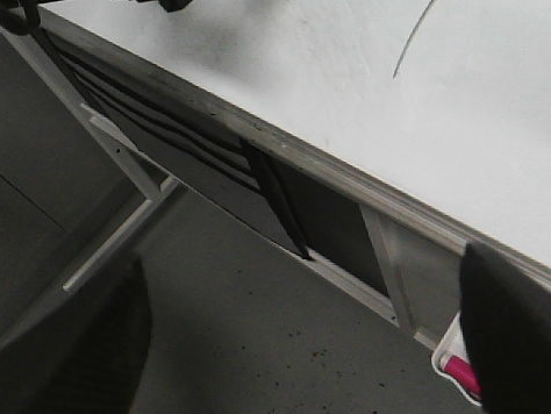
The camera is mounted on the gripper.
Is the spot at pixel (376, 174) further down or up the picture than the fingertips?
The spot at pixel (376, 174) is further up in the picture.

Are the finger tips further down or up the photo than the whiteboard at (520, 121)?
In the photo, the finger tips appear further down.

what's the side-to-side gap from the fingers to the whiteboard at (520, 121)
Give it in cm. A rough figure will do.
Something like 12 cm to the right.

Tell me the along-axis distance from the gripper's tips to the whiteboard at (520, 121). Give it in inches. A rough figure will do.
Roughly 7 in.

